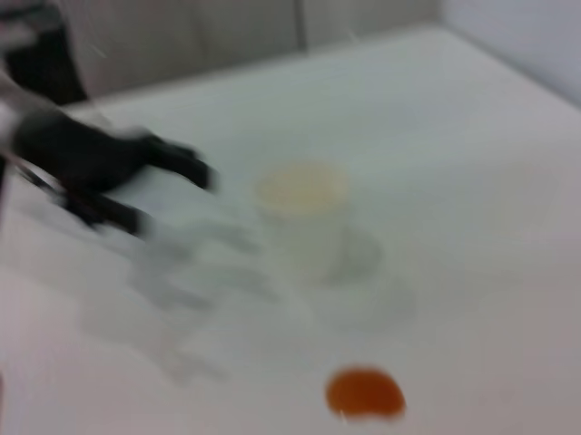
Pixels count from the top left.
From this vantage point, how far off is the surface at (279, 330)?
Approximately 41 centimeters.
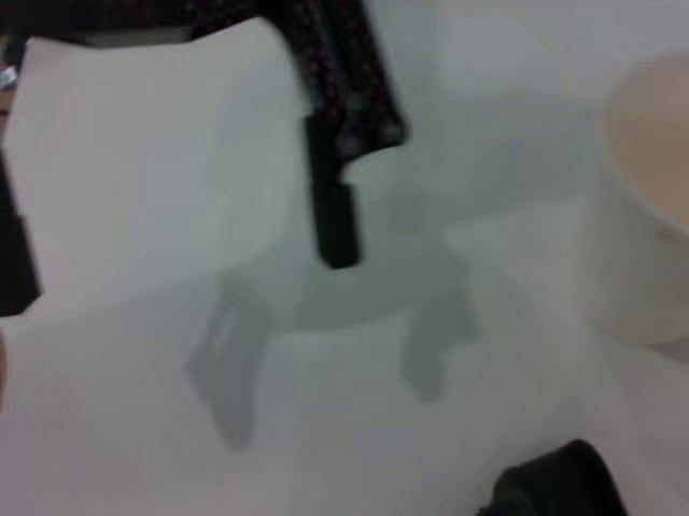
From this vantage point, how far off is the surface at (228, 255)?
Approximately 28 centimeters.
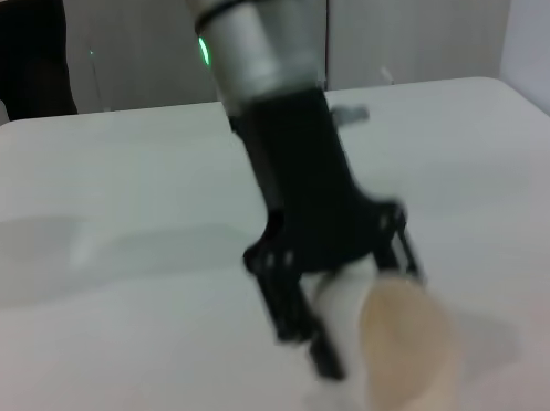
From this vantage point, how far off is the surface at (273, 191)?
Approximately 33 centimeters.
